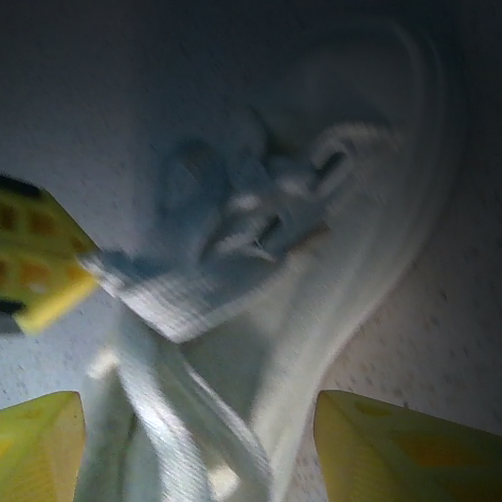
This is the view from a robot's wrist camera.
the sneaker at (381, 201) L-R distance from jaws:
Right by 2.4 in
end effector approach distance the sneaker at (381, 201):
2.5 in
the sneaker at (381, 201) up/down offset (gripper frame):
Up by 1.1 in
